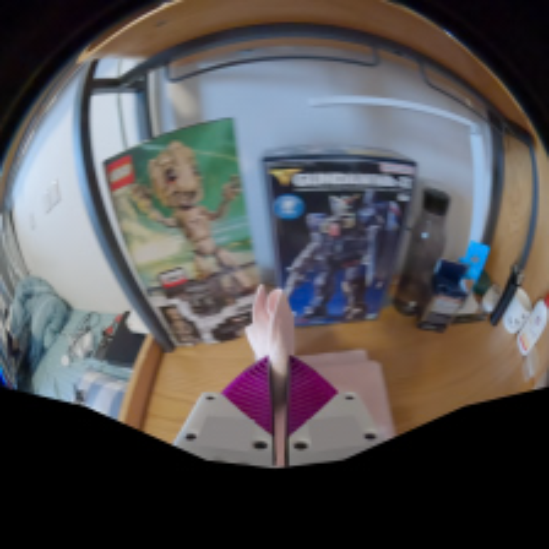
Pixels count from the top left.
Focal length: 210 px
> From where this photo was taken, how far away is the spot at pixel (138, 148)? Answer in cm.
about 19.7cm
> Along the optical axis, what's the offset from the spot at pixel (162, 153) to the spot at pixel (381, 297)? Answer in cm.
about 13.8cm
> How far does the spot at pixel (209, 390) sit from the spot at pixel (310, 106)? Answer in cm.
about 54.0cm
> If I'm looking through this camera, how far away is the spot at pixel (189, 148)? Answer in cm.
about 22.0cm
> what depth is the spot at pixel (324, 388) at
Answer in cm.
about 10.2cm
> I'd like the distance from the camera to the spot at pixel (310, 106). Answer in cm.
about 30.3cm
